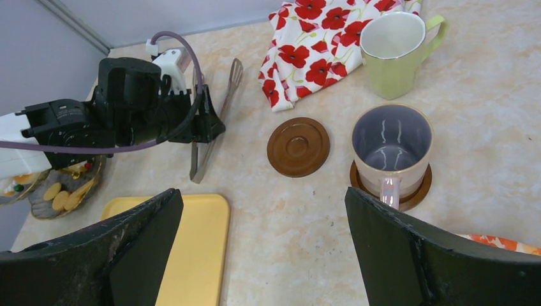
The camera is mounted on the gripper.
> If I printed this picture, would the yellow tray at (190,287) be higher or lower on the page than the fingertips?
Lower.
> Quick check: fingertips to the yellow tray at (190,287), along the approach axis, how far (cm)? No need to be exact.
Roughly 4cm.
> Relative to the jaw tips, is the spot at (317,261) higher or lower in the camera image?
Lower.
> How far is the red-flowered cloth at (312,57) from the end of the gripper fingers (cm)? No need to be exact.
Roughly 44cm.
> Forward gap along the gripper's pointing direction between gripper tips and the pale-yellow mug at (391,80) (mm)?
Roughly 256mm.
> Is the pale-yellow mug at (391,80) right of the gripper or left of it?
Right.
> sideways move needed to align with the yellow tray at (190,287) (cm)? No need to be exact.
13cm left.
